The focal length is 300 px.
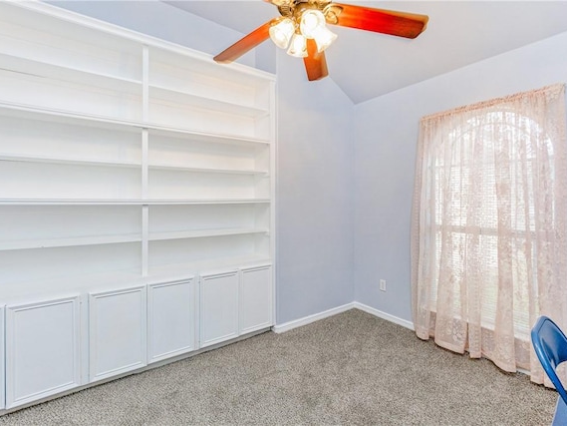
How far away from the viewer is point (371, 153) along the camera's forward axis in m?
3.35

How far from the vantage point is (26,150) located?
2025mm

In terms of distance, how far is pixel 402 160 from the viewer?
3.05 meters

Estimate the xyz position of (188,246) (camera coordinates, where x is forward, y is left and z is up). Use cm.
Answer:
(274, 86, -31)

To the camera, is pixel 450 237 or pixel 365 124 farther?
pixel 365 124

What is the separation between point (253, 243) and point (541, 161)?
2392mm

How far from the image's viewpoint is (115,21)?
2.27m

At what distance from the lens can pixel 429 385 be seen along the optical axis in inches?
82.4

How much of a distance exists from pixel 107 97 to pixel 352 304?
3174mm

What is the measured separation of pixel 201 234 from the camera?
2511 mm

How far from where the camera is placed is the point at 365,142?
3.40 m

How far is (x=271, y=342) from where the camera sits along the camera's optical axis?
8.81 feet

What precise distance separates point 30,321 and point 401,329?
2.96 m

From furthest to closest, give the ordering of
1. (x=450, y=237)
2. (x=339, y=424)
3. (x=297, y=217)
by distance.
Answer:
(x=297, y=217), (x=450, y=237), (x=339, y=424)

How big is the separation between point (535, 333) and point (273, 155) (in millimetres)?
2217

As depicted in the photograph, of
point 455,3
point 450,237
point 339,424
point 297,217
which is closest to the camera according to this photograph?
point 339,424

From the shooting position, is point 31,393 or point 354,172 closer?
point 31,393

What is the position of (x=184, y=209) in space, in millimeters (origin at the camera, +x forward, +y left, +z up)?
(2715, 891, 36)

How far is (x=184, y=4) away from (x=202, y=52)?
42 cm

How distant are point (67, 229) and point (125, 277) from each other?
0.54 metres

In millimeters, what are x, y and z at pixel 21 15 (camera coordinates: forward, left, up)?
(1857, 1639, 1234)

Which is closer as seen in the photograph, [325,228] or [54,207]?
[54,207]

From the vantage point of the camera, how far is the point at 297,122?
3024 mm
